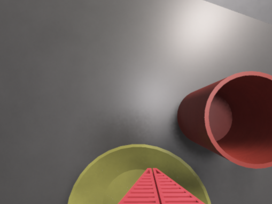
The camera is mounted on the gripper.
Operator: From the camera, how far is the surface at <204, 82>? Reply in plain English.
Robot: That's 7.7 inches.
Operator: Any idea how far the surface at <217, 93> is from the mug at <232, 118>? Reply in plain English.
Robot: approx 1.4 inches
Operator: What is the depth value of the mug at <232, 118>? Reply in plain English.
Robot: Estimated at 7.3 inches.
